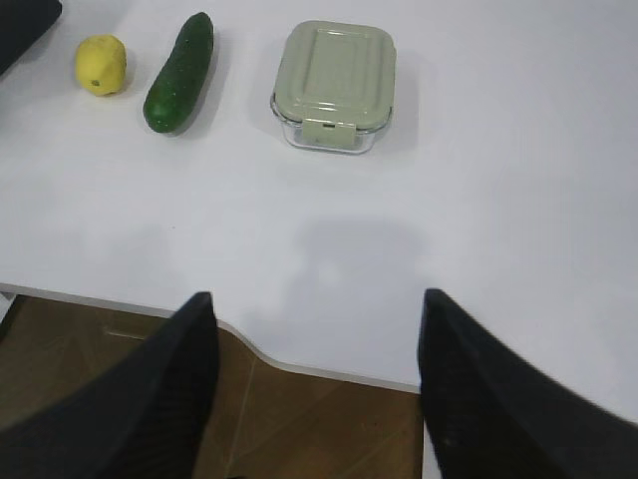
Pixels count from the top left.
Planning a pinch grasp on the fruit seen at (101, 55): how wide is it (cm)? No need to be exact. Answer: 5
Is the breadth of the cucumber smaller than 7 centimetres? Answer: yes
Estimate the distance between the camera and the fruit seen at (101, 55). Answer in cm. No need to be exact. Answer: 46
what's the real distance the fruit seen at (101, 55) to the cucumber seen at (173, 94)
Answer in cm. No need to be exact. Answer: 9
